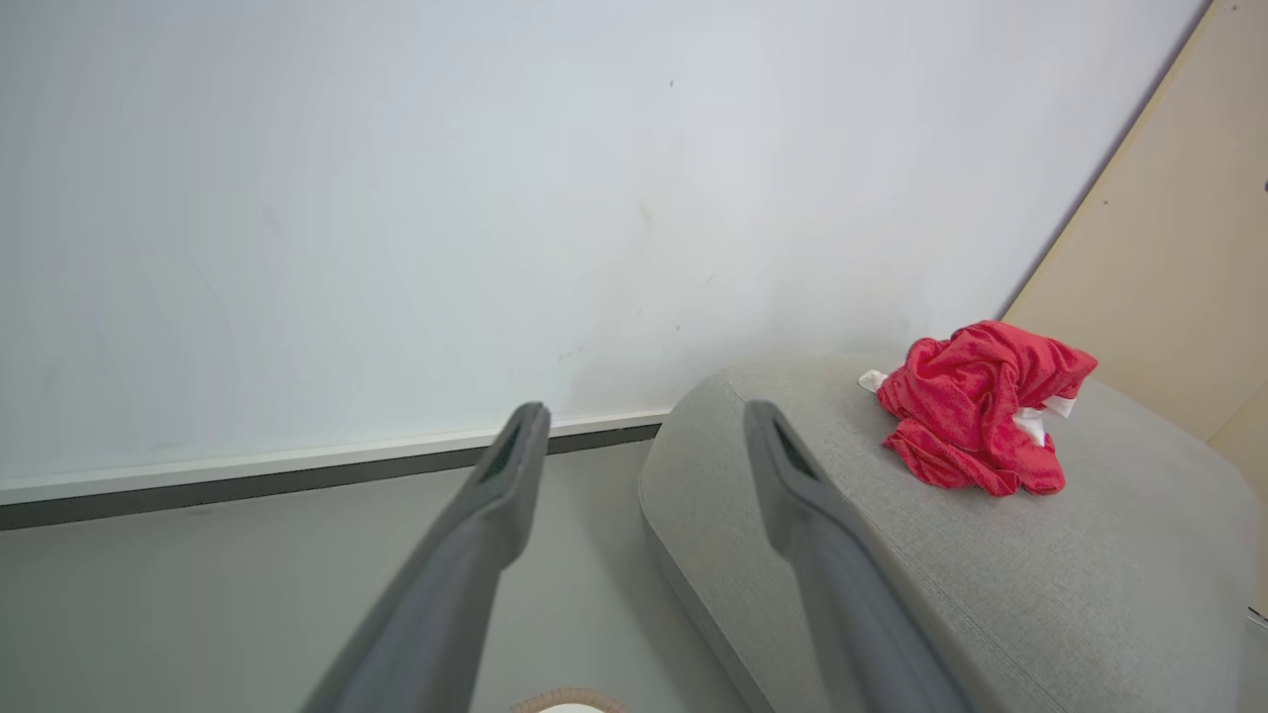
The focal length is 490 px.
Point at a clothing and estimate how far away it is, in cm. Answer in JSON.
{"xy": [984, 374], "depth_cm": 44.4}
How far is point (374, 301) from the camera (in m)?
0.56
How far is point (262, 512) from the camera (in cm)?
60.6
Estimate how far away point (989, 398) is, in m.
0.44
